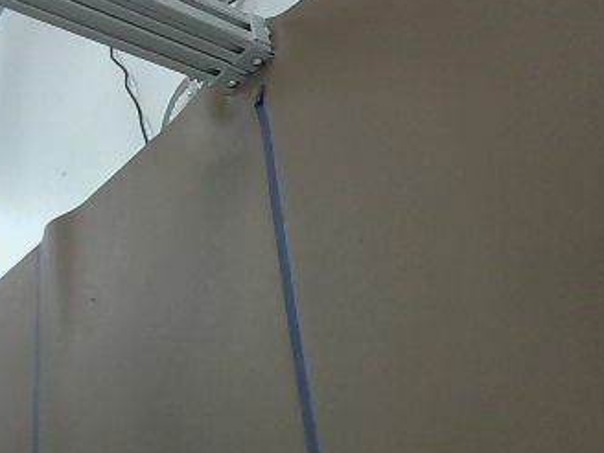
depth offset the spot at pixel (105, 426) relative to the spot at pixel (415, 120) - 22.1 cm
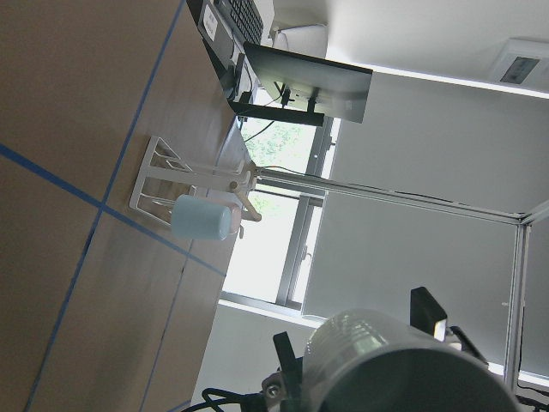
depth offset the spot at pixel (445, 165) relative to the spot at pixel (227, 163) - 151.6 cm
